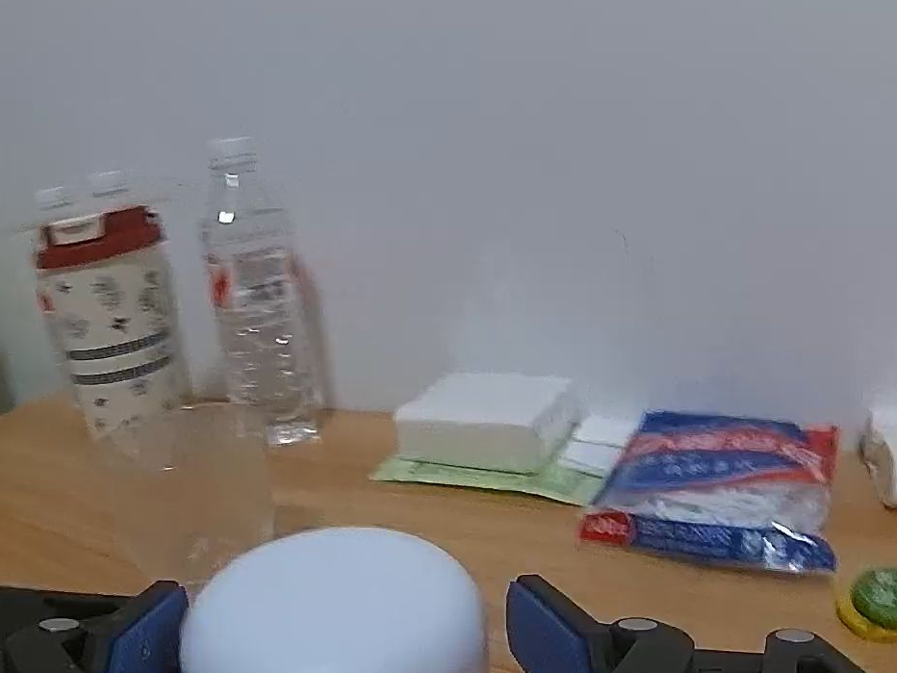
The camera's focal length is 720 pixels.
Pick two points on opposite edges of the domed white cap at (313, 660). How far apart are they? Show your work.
Actual size: about 5.5 cm
Edge pixels: (180, 658), (490, 663)
Apparent size = sqrt((490 - 180)^2 + (663 - 658)^2) = 310 px
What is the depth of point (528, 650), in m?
0.12
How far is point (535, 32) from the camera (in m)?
0.38
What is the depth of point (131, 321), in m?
0.42
